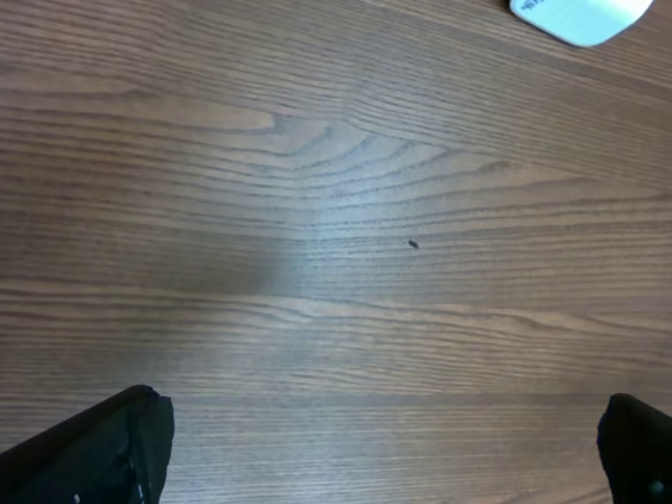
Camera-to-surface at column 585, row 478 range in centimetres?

It's 40.3 cm away.

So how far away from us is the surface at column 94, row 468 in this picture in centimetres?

The depth is 7.9 cm.

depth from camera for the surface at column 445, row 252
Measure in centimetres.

It's 34.8 cm away.

